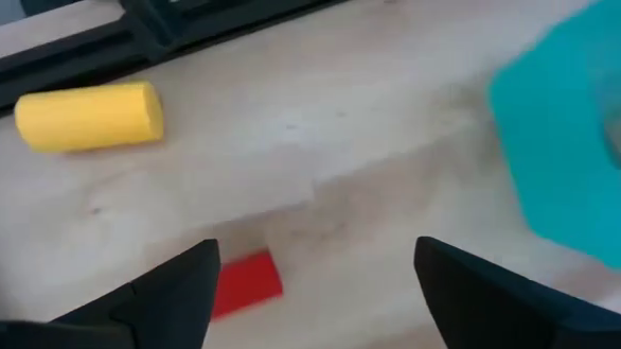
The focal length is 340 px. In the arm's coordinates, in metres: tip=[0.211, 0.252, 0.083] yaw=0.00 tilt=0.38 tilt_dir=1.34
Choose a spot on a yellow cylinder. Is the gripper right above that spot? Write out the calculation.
Yellow cylinder: pixel (90, 115)
Spot straight below the gripper: (288, 231)
Gap right in the picture ≈ -0.098 m
Gap up in the picture ≈ 0.059 m
Picture right, in the arm's axes = (cos(yaw), sin(yaw)) = (cos(0.00), sin(0.00)) = (1.000, 0.000)
Picture up, in the arm's axes = (-sin(yaw), cos(yaw)) = (0.000, 1.000)
Move = gap right × picture right + gap up × picture up = -0.098 × (1.000, 0.000) + 0.059 × (0.000, 1.000) = (-0.098, 0.059) m
Goal = tip + move = (0.211, 0.252) + (-0.098, 0.059) = (0.113, 0.311) m
Length of the move = √((-0.098)² + 0.059²) = 0.114 m
Lined up (within 0.02 m)? 0.114 ≥ 0.02, so no
